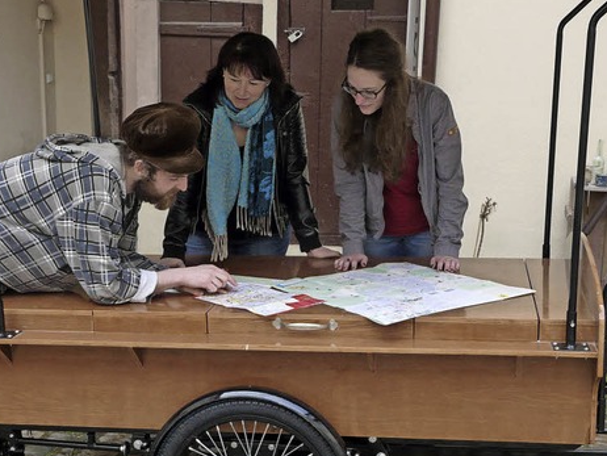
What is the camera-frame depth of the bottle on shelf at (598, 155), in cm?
486.7
